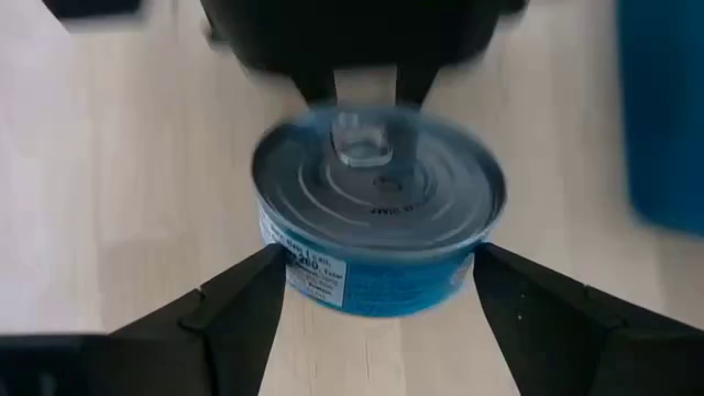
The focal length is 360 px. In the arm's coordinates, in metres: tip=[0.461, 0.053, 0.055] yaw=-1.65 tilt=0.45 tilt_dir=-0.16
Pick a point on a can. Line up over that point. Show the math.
Can: pixel (380, 183)
Going straight down, the gripper lands at: (384, 257)
Error right in the image ≈ -0.002 m
Error up in the image ≈ 0.023 m
Image right, in the arm's axes = (cos(yaw), sin(yaw)) = (cos(-1.65), sin(-1.65)) = (-0.079, -0.997)
Image up, in the arm's axes = (-sin(yaw), cos(yaw)) = (0.997, -0.079)
Move = error right × image right + error up × image up = -0.002 × (-0.079, -0.997) + 0.023 × (0.997, -0.079) = (0.023, 0.000) m
Target = tip + move = (0.461, 0.053) + (0.023, 0.000) = (0.484, 0.053) m
Length of the move = √(0.023² + 0.000²) = 0.023 m
Lined up before moving (within 0.02 m)? 0.023 ≥ 0.02, so no
